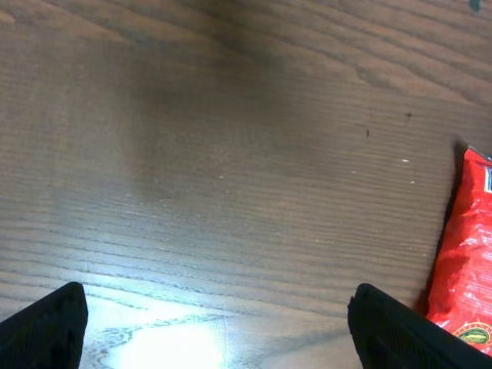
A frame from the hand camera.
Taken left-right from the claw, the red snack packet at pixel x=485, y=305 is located 196 millimeters right.
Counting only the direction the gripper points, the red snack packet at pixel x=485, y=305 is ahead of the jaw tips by 106 millimeters.
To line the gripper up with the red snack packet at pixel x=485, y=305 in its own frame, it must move 112 millimeters down.
